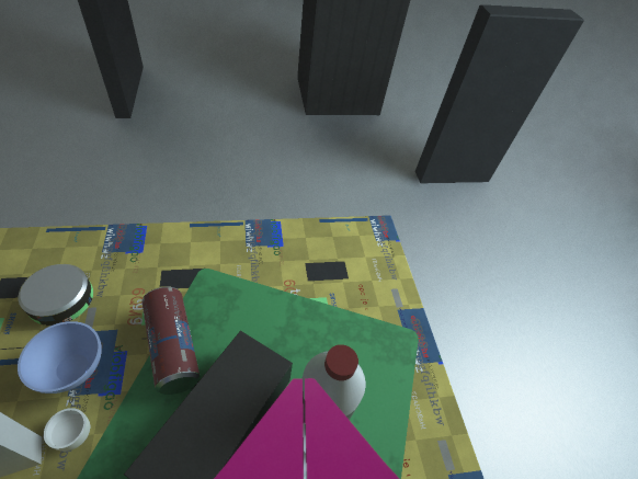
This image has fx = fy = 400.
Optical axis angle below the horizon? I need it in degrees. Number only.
49
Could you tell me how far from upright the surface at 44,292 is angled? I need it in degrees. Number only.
90
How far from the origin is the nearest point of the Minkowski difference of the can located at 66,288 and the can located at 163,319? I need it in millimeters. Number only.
80
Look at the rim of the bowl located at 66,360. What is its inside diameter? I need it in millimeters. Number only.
84
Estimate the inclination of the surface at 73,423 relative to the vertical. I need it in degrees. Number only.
90
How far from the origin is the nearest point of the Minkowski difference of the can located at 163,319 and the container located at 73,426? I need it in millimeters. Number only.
80
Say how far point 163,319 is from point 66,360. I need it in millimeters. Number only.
139
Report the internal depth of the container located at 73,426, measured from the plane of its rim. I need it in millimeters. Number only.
14
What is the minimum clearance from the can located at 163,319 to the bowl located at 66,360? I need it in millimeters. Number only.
53
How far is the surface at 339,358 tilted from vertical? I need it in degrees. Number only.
90
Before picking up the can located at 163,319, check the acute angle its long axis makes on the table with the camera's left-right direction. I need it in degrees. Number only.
68
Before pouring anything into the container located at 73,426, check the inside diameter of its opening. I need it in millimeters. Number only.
39
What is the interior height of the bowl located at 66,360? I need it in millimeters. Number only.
40
